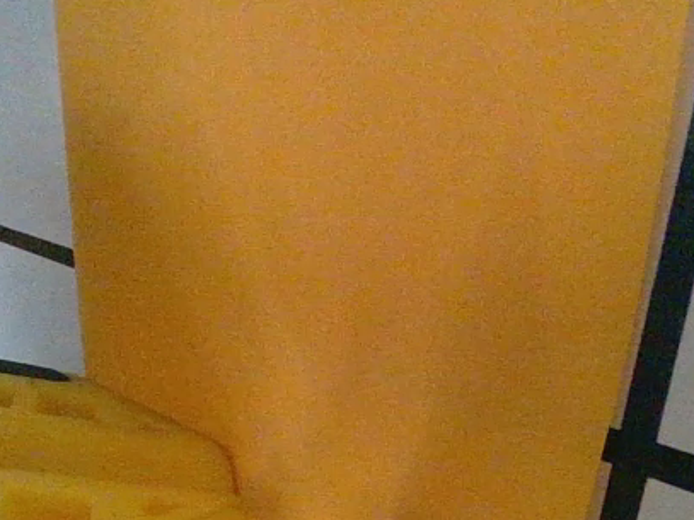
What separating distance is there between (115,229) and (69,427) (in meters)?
0.04

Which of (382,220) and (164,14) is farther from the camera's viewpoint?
(164,14)

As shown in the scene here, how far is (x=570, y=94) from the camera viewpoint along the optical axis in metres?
0.08

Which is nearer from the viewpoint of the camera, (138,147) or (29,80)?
(138,147)

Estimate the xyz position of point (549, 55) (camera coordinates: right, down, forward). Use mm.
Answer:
(23, -23, 77)

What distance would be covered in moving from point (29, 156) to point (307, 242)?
91 mm

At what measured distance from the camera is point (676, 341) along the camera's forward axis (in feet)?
0.23

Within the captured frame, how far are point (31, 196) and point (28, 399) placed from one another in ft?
0.21

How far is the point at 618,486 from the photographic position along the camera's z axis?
7.2 cm

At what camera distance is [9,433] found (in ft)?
0.33

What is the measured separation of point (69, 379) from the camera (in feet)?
0.41

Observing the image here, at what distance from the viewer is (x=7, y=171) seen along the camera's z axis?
166 mm

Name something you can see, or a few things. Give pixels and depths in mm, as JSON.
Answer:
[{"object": "paper", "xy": [372, 196], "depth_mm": 93}]

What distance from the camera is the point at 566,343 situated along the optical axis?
0.249ft

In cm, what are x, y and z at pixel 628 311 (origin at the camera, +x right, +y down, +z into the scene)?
(3.1, 0.6, 7.2)

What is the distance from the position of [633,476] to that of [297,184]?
2.38 inches

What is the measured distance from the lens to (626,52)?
0.237ft

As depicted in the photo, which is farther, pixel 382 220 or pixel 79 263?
pixel 79 263
